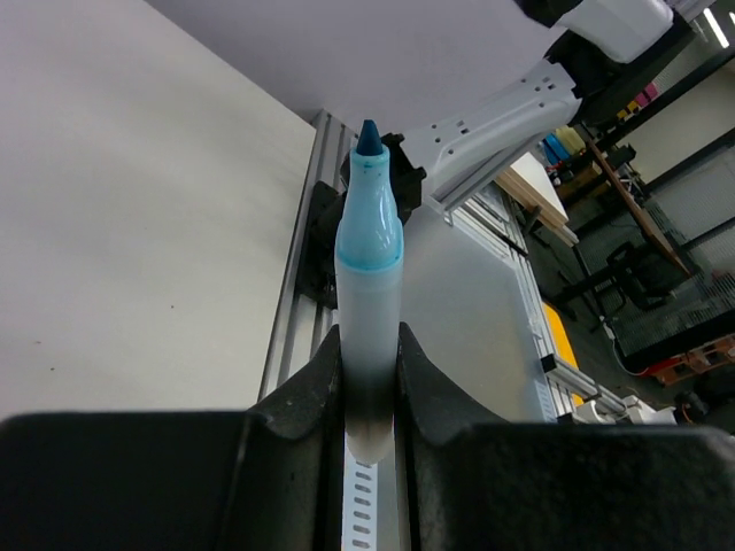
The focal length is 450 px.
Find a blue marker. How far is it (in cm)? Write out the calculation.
Pixel: (369, 251)
Edges: (337, 292), (400, 292)
Span in the image = 400 - 337 = 63 px
Real span ~ 1.4 cm
Depth = focal length * real span / span in the image = 450 * 1.4 / 63 = 10.0 cm
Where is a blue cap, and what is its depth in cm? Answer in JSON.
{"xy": [369, 144], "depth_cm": 8.6}
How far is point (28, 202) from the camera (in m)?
0.336
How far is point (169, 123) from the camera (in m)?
0.489
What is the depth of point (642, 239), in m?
4.004
